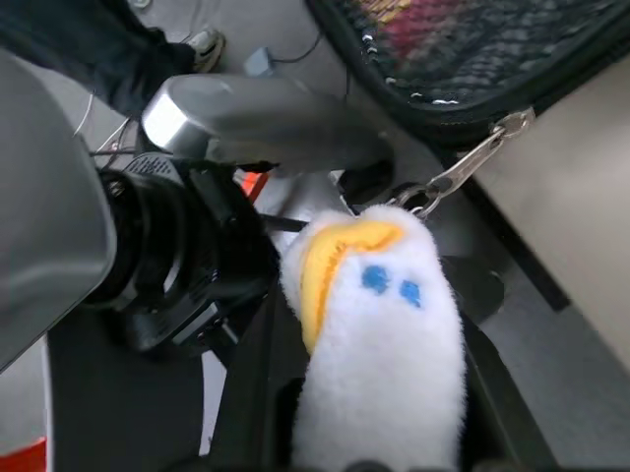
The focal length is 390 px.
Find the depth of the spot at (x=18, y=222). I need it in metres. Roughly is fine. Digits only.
0.13
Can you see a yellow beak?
Yes.
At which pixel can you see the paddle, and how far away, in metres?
Can't see any paddle.
